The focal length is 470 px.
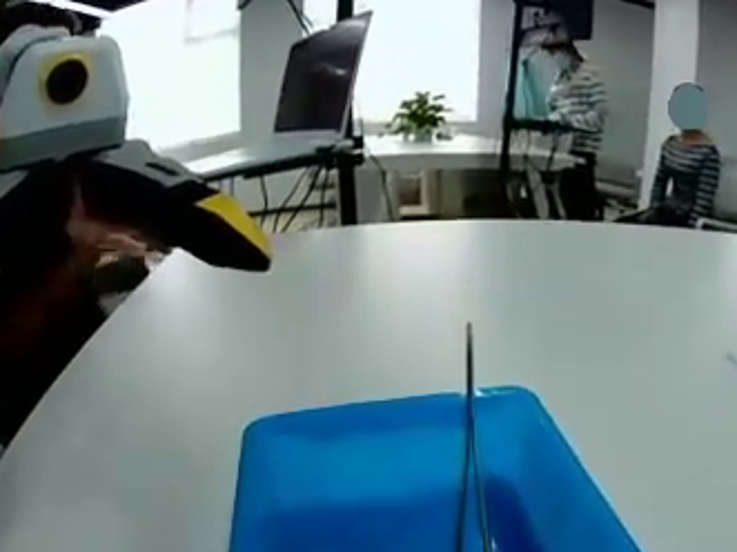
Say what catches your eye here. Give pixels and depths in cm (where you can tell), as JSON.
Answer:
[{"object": "container", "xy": [321, 513], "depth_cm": 18.8}, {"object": "tweezers", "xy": [470, 446]}]

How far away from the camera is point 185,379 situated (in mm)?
326

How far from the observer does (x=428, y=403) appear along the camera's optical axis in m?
0.189

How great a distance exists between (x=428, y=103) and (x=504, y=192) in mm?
1397

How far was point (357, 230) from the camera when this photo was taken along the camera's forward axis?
0.699 m

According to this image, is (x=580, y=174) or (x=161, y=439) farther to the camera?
(x=580, y=174)

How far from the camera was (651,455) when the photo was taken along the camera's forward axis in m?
0.205

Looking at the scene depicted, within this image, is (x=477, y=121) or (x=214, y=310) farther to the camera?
(x=477, y=121)

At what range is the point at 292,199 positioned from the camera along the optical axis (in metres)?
4.151

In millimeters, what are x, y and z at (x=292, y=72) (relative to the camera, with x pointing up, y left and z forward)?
(460, 187, 983)

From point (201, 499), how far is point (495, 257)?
427 mm

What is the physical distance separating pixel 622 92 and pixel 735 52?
1236mm

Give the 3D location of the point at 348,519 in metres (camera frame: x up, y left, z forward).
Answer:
(-0.105, 0.013, 0.187)

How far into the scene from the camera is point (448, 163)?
2.121 metres

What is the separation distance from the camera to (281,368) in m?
0.329

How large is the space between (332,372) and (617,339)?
0.222 metres

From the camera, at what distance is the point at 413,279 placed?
18.96 inches

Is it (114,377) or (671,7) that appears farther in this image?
(671,7)
